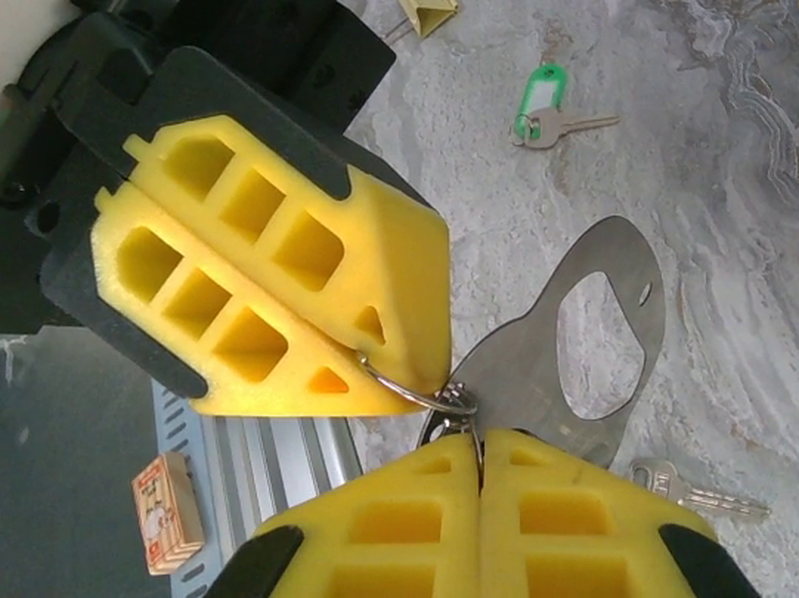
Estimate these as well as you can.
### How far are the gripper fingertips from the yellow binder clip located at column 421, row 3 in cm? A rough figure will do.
37

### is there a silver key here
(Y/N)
Y

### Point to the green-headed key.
column 536, row 102

